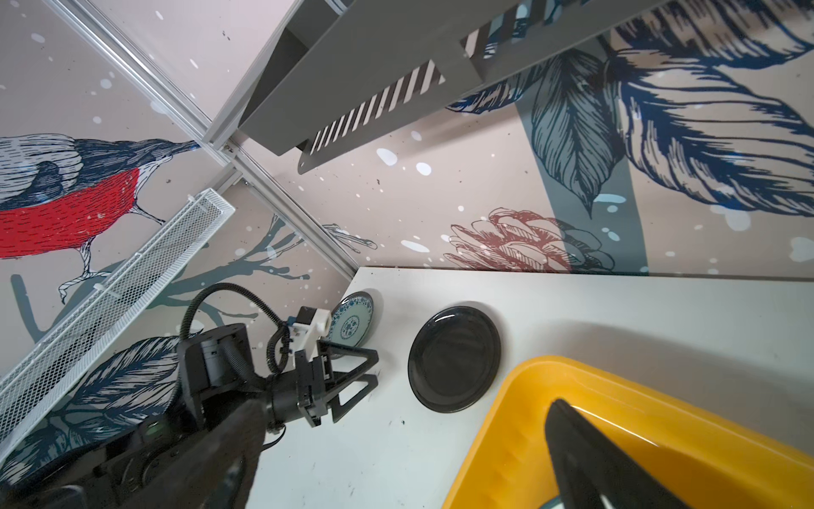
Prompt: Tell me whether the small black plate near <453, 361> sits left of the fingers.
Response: No.

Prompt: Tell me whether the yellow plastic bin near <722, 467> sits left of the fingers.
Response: No.

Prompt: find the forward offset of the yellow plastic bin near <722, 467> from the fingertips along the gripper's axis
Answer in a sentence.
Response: Along where the gripper points, the separation between its tips and the yellow plastic bin near <722, 467> is 6.8 centimeters.

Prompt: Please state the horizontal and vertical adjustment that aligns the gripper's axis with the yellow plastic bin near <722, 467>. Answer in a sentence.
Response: To line the gripper up with the yellow plastic bin near <722, 467> in its own frame, it should move 24.6 centimeters right and 15.2 centimeters down.

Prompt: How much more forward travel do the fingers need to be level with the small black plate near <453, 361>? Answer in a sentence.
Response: The along-axis distance from the fingertips to the small black plate near <453, 361> works out to 25.1 centimeters.

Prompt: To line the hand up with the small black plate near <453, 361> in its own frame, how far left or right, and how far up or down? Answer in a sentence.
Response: The sideways and vertical offset from the gripper's axis to the small black plate near <453, 361> is 7.1 centimeters right and 23.9 centimeters down.

